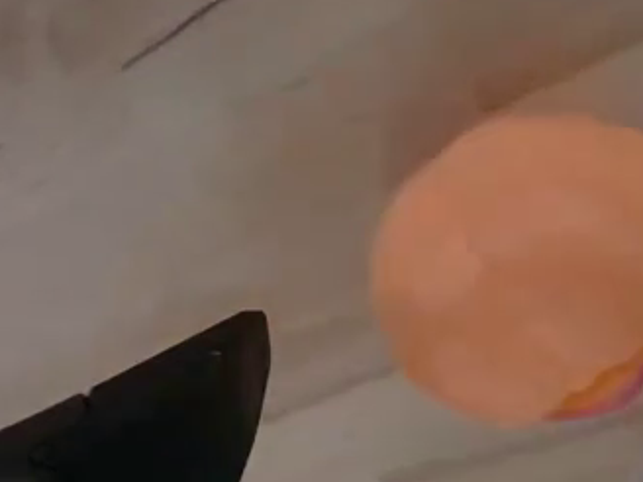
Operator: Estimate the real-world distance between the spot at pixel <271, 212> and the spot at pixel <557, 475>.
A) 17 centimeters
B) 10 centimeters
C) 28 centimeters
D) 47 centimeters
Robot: B
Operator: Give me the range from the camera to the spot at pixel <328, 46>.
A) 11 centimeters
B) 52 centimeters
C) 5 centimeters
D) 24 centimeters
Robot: A
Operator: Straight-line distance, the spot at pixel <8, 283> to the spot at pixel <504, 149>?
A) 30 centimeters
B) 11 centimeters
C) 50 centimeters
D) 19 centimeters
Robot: B
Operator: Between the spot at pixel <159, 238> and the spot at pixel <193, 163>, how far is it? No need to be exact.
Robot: 2 centimeters
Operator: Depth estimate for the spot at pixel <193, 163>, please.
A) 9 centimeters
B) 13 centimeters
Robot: B
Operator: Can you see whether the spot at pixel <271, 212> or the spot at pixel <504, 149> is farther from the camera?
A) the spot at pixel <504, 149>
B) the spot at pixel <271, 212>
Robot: B
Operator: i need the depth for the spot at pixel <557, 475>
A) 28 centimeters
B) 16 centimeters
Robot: B
